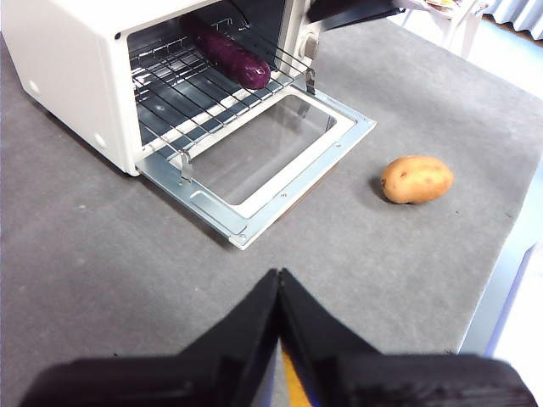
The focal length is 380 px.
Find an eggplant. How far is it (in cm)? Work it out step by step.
Pixel: (242, 67)
Opposite edges: (214, 65), (231, 39)
Size in pixels = sqrt((231 - 214)^2 + (65 - 39)^2) = 31 px
Actual size ≈ 4.2 cm
Distance = focal length * actual size / size in pixels = 380 * 4.2 / 31 = 51.5 cm
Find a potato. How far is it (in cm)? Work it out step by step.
Pixel: (413, 178)
Opposite edges: (381, 179), (453, 179)
Size in pixels = 453 - 381 = 72 px
Actual size ≈ 9.2 cm
Distance = focal length * actual size / size in pixels = 380 * 9.2 / 72 = 48.6 cm
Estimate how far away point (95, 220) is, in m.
0.429
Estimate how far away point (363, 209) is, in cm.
50.5
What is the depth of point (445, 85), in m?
0.733
